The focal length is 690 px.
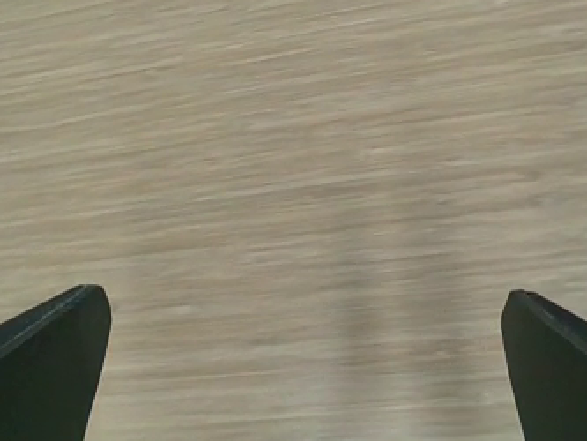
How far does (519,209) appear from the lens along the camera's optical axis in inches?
12.25

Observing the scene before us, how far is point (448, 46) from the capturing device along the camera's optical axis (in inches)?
13.17

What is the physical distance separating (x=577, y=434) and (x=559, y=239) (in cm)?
21.2

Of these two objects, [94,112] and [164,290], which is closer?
[164,290]

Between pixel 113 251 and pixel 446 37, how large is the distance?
199 mm

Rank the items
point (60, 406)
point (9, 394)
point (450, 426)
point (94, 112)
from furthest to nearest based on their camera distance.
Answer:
point (94, 112) → point (450, 426) → point (60, 406) → point (9, 394)

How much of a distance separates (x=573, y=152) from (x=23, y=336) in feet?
0.874

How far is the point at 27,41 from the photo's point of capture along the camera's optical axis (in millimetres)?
398

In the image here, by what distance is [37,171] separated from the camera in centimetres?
37.9

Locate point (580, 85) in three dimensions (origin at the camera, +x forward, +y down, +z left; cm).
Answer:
(31.5, -6.2, -13.3)

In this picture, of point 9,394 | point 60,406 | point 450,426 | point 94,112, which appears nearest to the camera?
point 9,394

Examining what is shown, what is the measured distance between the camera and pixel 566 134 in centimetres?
31.2

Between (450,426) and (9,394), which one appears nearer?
(9,394)

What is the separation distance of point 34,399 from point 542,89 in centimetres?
27.5

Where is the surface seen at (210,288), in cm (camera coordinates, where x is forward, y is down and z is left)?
(34.1, 3.3, 4.0)

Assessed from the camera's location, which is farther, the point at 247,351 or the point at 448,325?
the point at 247,351

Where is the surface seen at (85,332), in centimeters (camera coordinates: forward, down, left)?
(13.8, 2.2, 4.1)

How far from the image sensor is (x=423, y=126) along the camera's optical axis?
12.98 inches

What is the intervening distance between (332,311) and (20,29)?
24.5cm

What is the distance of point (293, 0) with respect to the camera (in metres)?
0.360

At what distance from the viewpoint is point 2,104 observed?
39.4 centimetres

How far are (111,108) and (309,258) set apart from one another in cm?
13.9

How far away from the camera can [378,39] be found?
344mm
